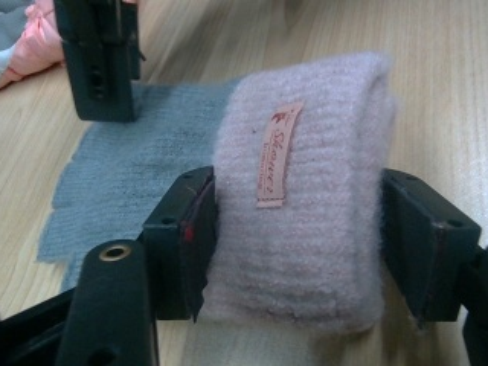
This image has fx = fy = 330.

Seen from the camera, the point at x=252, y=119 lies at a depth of 4.1 in.
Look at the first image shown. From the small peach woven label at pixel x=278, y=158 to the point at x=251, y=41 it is 4.4 in.
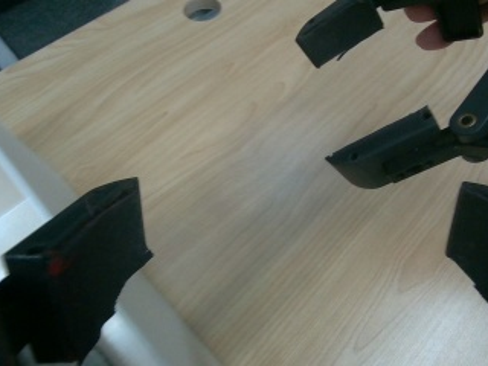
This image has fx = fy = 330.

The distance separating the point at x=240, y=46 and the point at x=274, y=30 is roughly 1.9 in.
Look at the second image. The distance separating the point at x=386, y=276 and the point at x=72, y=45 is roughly 17.3 in.
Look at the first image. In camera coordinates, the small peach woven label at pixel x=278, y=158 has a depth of 3.6 in.
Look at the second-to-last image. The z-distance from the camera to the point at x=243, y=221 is 3.6 in.
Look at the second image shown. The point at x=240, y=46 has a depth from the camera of 15.8 in.
